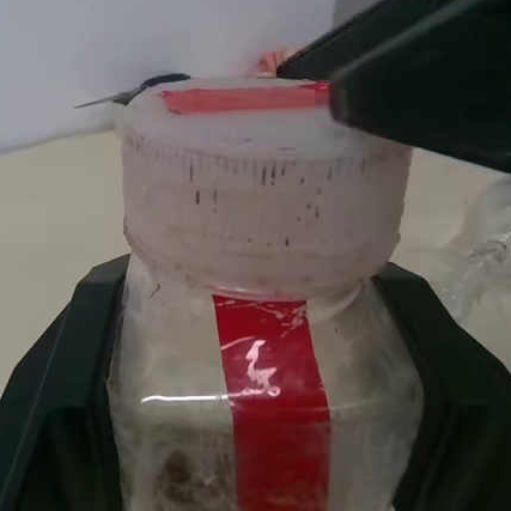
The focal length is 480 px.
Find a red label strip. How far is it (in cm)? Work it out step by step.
Pixel: (272, 385)
Edges: (230, 407), (326, 396)
Apparent size = √((326 − 230)² + (407 − 396)²) = 97 px
Actual size ≈ 1.2 cm
Distance from the camera = focal length × actual size ÷ apparent size = 480 × 1.2 ÷ 97 = 5.9 cm
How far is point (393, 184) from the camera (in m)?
0.061
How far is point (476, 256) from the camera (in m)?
0.322
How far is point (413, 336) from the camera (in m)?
0.065
